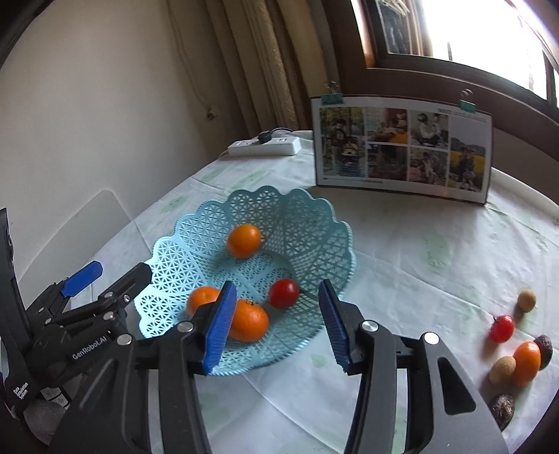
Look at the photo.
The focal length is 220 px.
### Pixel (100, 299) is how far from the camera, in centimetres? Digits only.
9.7

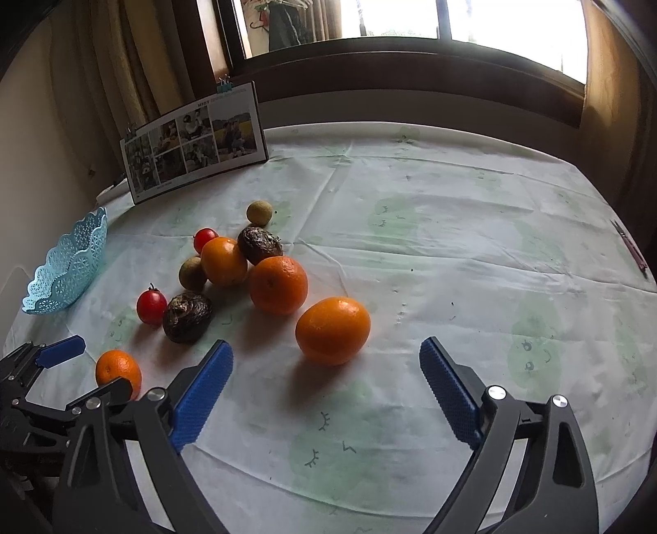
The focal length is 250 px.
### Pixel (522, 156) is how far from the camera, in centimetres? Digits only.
29.8

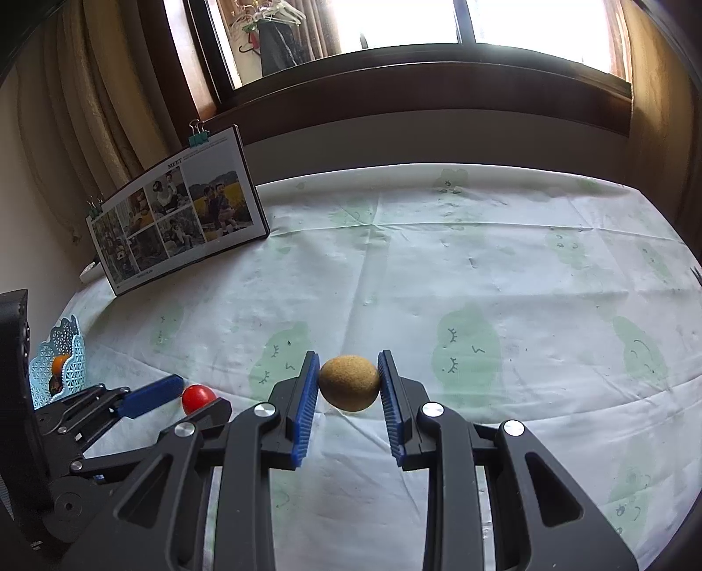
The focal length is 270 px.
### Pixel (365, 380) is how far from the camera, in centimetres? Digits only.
10.5

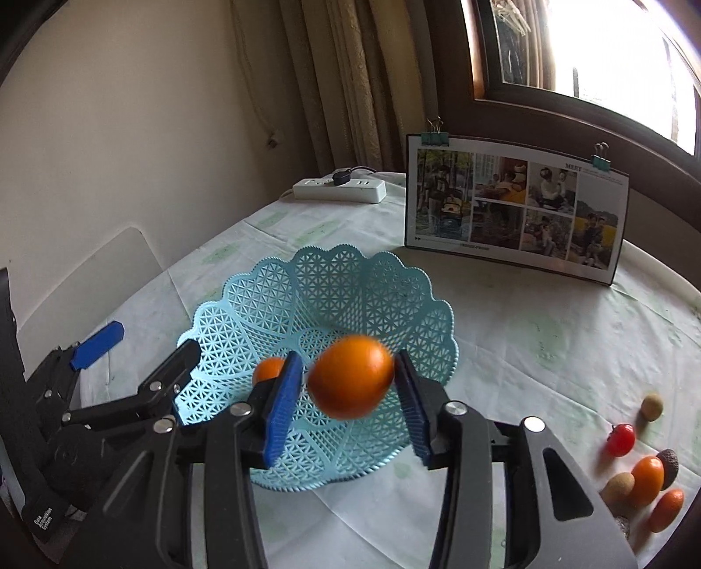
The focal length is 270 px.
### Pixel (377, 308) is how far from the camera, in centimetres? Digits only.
24.5

